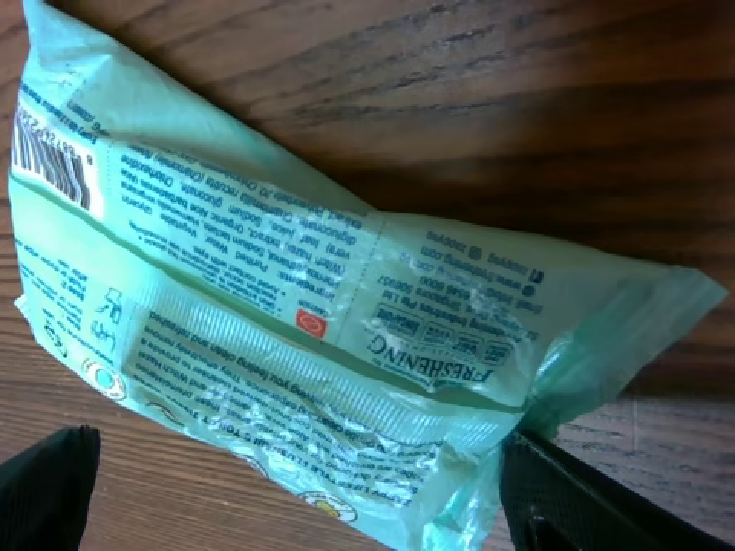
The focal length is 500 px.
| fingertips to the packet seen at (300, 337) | 1.0 inches. |
